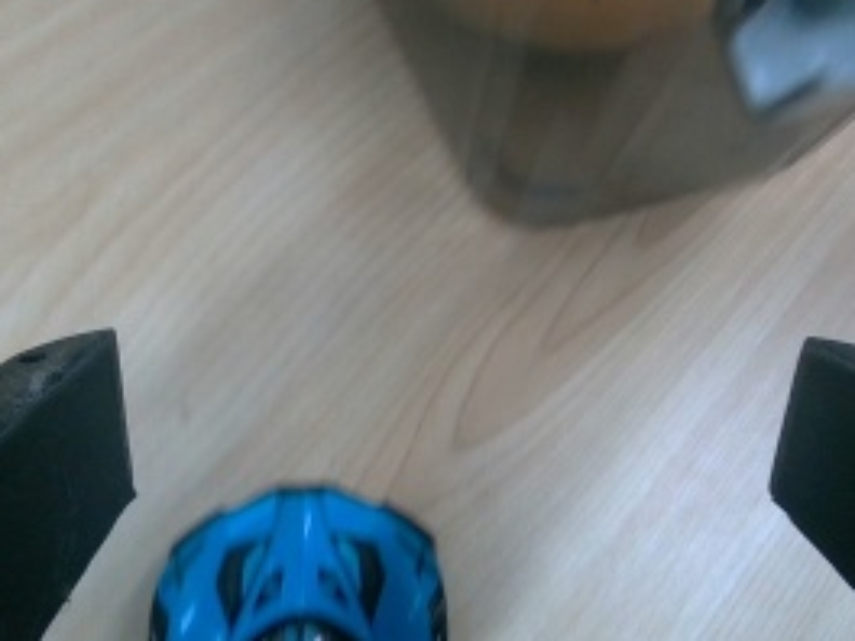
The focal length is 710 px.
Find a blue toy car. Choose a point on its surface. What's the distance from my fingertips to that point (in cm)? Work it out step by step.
Where the fingertips would meet: at (445, 387), depth ≈ 11.4 cm
Blue toy car: at (299, 616), depth ≈ 14.9 cm
Forward = object depth − fingertip depth = 14.9 − 11.4 = 3.5 cm
Right of the fingertips ≈ -2.8 cm
Down from the fingertips ≈ 5.1 cm
Distance = √(forward² + right² + down²) = √(3.5² + (-2.8)² + 5.1²) = 6.8 cm
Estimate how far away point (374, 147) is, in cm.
23.0
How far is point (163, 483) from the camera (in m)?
0.189
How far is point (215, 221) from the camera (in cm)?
21.8
